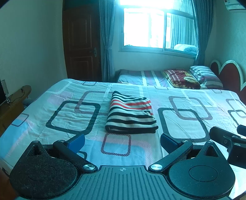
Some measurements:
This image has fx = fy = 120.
Of the wooden door at pixel (83, 46) and the striped garment at pixel (131, 114), the one with the larger depth is the wooden door.
Measured across, the striped garment at pixel (131, 114) comes to 22.2cm.
